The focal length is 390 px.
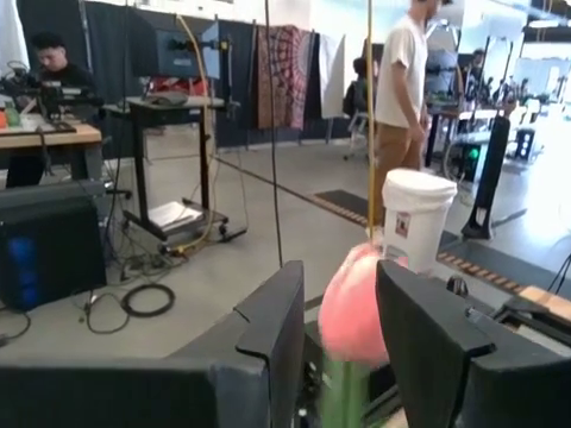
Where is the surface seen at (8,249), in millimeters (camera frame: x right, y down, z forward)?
(-1284, 164, 1848)

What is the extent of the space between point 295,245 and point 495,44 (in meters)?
3.885

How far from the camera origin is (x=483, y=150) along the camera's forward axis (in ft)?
13.568

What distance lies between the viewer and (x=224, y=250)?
268.9cm

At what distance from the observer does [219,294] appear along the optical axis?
2185mm

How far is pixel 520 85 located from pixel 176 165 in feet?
13.947

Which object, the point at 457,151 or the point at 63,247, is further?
the point at 457,151

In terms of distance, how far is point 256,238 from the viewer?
9.512 feet

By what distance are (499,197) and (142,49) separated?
3601 mm

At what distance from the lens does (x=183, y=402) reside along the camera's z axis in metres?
0.037

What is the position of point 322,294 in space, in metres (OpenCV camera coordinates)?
(0.220, 0.466, 2.227)

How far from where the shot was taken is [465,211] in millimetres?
3533

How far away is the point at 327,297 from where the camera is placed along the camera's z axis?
0.510 feet

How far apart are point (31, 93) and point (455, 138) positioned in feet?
12.765

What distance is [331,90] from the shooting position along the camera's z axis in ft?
19.556

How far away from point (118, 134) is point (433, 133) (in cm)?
329.9

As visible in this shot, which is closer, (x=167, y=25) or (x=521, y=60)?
(x=167, y=25)

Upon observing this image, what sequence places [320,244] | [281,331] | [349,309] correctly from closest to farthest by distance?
[281,331], [349,309], [320,244]

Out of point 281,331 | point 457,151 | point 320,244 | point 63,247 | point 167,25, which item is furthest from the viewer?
point 457,151

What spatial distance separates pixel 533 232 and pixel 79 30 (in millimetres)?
4646

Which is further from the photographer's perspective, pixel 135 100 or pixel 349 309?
pixel 135 100

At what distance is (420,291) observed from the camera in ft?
0.272

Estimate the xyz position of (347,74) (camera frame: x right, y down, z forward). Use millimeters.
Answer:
(984, -2186, 5996)
